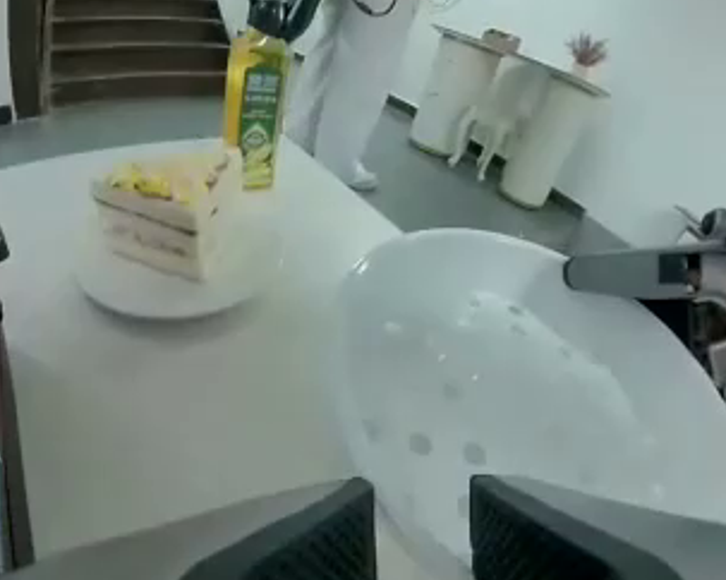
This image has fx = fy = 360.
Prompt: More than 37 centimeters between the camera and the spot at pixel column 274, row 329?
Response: No.

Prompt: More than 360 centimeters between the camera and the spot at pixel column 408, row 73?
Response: No.

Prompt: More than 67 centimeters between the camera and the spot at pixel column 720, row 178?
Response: Yes.

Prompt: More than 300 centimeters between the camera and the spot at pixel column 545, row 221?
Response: No.

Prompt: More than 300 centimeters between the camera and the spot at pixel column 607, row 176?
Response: No.

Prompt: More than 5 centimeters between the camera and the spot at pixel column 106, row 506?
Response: Yes.

